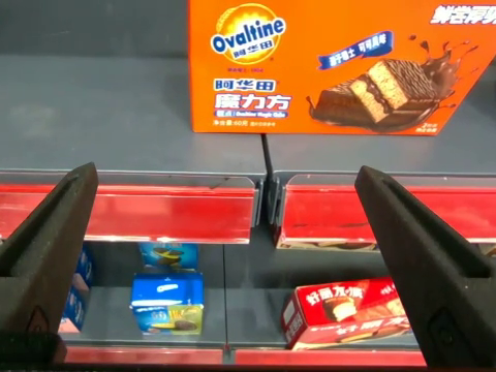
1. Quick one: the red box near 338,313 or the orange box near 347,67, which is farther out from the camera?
The red box.
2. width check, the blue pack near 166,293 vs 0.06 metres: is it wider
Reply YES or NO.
YES.
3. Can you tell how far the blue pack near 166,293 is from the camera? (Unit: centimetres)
47.4 centimetres.
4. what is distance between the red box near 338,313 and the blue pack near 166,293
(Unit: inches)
9.5 inches.
